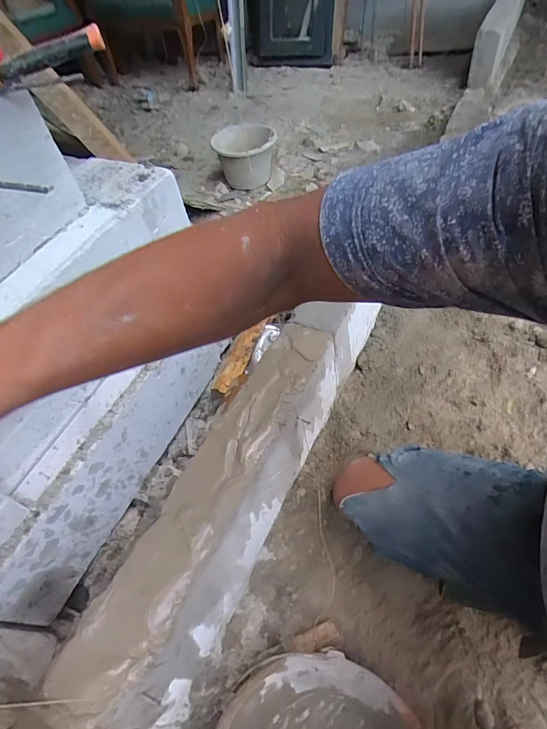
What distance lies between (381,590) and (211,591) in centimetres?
31.0

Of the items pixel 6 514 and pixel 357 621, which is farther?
pixel 357 621

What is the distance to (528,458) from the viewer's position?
787 mm

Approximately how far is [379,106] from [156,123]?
1184mm

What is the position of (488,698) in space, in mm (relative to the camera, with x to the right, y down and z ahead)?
(321, 501, 600)

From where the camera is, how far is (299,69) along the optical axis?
7.775ft

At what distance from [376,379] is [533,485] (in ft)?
1.41

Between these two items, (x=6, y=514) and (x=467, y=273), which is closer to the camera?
(x=467, y=273)

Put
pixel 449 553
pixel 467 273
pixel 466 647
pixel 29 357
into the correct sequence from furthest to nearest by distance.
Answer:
pixel 466 647, pixel 449 553, pixel 29 357, pixel 467 273

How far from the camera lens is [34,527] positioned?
595 mm

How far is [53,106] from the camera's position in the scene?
0.77 metres

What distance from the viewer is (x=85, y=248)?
25.69 inches

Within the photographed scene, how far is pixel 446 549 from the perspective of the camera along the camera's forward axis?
0.52 metres

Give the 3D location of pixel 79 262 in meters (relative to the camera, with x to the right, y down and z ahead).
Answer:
(-0.311, -0.164, 0.643)

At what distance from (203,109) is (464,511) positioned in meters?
2.49

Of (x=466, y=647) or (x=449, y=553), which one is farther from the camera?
(x=466, y=647)

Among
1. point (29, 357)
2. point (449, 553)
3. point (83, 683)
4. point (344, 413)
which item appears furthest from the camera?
point (344, 413)

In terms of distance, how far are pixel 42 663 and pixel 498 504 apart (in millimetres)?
663

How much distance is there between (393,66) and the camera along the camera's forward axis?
7.421 feet

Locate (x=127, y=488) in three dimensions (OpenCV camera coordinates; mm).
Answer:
(-281, 240, 775)

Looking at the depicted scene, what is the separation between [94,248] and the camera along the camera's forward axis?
66.4cm

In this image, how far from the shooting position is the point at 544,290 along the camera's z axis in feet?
0.65

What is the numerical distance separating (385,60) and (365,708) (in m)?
2.84
